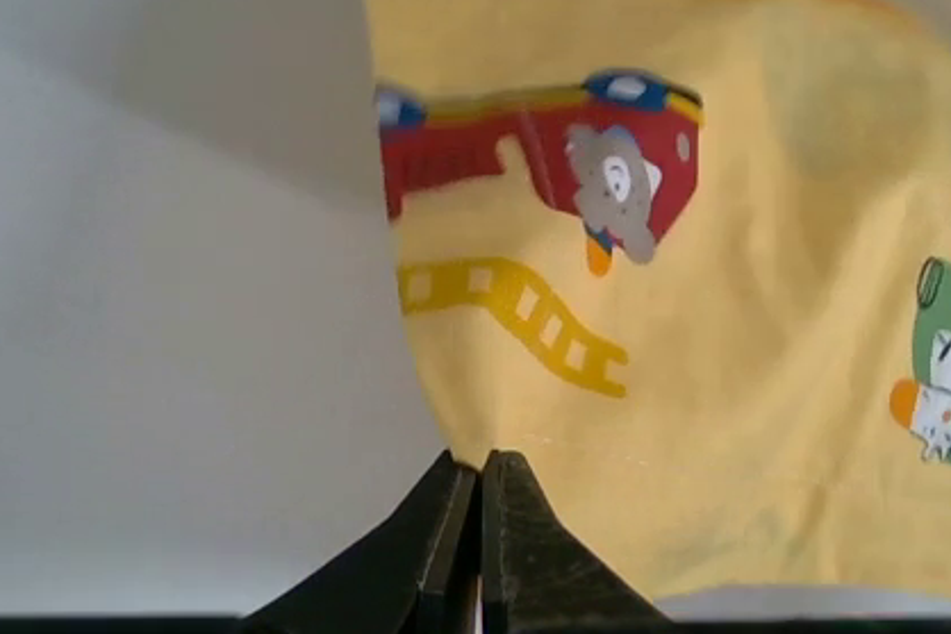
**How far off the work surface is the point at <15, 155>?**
0.0 cm

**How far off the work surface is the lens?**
37.1 cm

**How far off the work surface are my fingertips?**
24.3 cm

